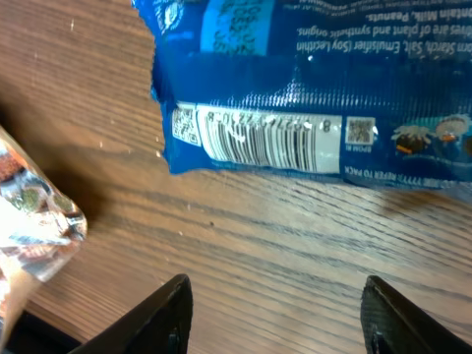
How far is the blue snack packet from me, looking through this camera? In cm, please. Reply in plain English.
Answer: The camera sees the blue snack packet at a depth of 6.4 cm.
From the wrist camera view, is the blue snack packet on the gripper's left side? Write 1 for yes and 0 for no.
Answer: 0
